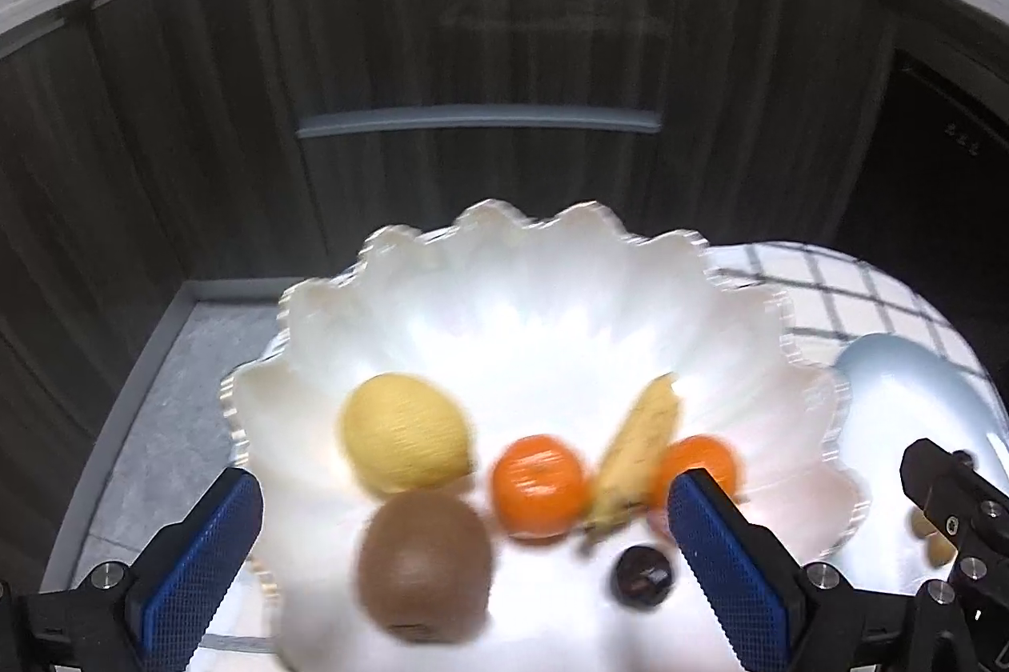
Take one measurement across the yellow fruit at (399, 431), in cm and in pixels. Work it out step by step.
Physical size ≈ 5.6 cm
Opposite edges: (341, 441), (466, 420)
Size in pixels = √((466 − 341)² + (441 − 420)²) = 127 px
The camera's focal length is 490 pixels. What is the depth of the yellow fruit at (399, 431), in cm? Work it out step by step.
Depth = focal length × physical size ÷ size in pixels = 490 × 5.6 ÷ 127 = 21.6 cm
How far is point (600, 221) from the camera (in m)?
0.29
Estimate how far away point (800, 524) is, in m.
0.17
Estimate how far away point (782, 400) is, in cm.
21.5
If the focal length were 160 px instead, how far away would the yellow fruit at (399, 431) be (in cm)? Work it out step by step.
Depth = focal length × physical size ÷ size in pixels = 160 × 5.6 ÷ 127 = 7.1 cm
